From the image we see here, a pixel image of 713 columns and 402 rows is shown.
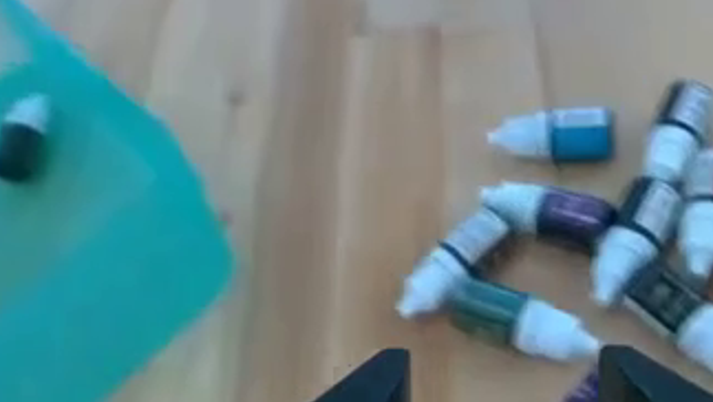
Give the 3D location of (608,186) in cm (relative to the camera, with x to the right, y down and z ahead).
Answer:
(9.4, -0.5, 26.0)

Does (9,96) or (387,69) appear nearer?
(387,69)

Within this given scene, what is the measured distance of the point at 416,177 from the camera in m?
0.293

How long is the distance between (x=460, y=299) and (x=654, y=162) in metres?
0.085

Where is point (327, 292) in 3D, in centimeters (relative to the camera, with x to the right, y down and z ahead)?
(-1.0, 3.5, 27.1)

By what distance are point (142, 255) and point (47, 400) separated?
6.1cm

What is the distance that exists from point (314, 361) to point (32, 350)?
0.295ft

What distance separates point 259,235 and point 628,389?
0.744ft

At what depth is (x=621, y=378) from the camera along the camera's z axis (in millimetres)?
87

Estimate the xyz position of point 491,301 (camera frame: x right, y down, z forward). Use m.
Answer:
(0.044, 0.032, 0.226)

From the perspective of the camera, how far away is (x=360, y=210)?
0.291m

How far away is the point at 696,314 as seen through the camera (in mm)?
204

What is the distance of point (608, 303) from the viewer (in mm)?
221

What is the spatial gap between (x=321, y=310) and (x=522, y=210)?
0.270 ft

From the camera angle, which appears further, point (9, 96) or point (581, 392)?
point (9, 96)

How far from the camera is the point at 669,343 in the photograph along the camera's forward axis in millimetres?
214

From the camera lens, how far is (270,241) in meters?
0.295

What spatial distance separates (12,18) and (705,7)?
1.089ft

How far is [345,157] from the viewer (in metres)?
0.312

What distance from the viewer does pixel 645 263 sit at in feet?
0.727

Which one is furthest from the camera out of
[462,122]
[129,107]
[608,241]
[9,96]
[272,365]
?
[9,96]

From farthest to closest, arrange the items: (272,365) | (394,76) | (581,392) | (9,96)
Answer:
(9,96), (394,76), (272,365), (581,392)

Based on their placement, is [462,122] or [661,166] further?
[462,122]
